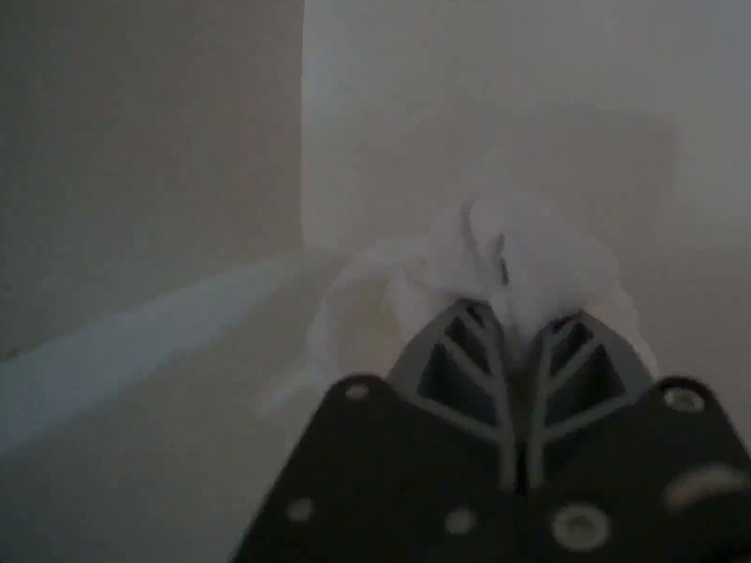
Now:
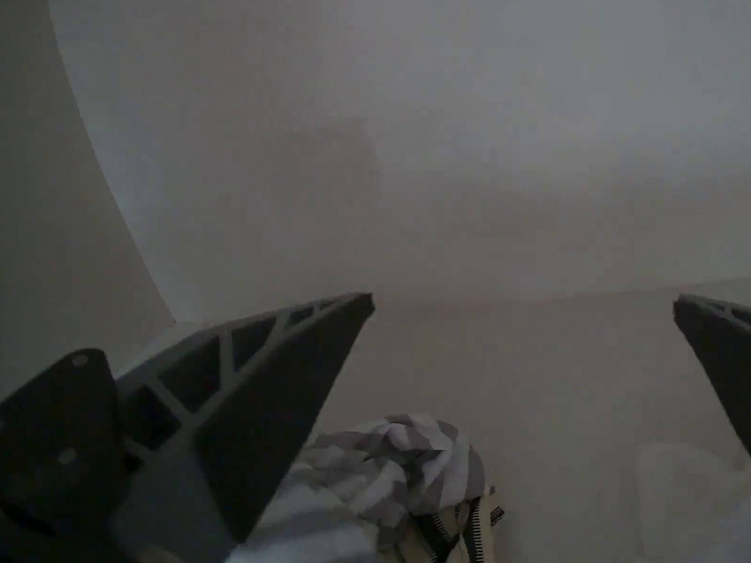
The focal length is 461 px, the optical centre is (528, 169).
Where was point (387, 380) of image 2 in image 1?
hidden
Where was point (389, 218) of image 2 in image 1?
[651, 243]
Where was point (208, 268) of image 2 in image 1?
[378, 203]
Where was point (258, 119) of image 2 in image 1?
[546, 64]
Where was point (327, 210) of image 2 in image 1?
[574, 202]
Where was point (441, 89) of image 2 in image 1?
out of view
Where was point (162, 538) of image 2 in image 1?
on the gripper
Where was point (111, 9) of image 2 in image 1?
out of view
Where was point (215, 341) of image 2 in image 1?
on the gripper
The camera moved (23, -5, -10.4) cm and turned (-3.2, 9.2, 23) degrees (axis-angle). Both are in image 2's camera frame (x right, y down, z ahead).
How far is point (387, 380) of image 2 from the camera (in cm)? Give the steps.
Match in image 1: hidden, so can't triangulate
Estimated depth ~ 48.1 cm
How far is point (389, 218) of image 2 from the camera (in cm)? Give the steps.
Match in image 1: (651, 243)
Lens distortion: small
With the camera's turn undone = (651, 243) rotated by (3.2, -9.2, -23) degrees = (589, 178)
Shift in x = 589 - 389 = 200 px
Pixels from centre = 589 - 528 = 61 px
Depth = (focal length * move right - pixels from centre * move ahead) / shift = (461 * 23 - 61 * (-10.4)) / 200 = (10603 - (-634.4)) / 200 = 11237.4 / 200 = 56.2 cm
